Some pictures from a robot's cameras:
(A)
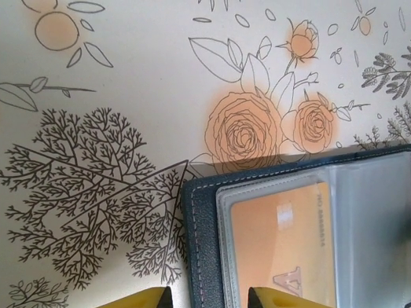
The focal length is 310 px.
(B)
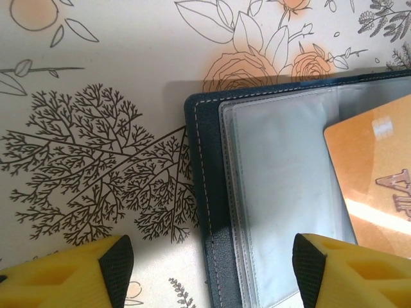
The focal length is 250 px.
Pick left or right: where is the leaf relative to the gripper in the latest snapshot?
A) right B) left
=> B)
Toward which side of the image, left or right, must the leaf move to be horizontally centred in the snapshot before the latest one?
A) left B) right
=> B)
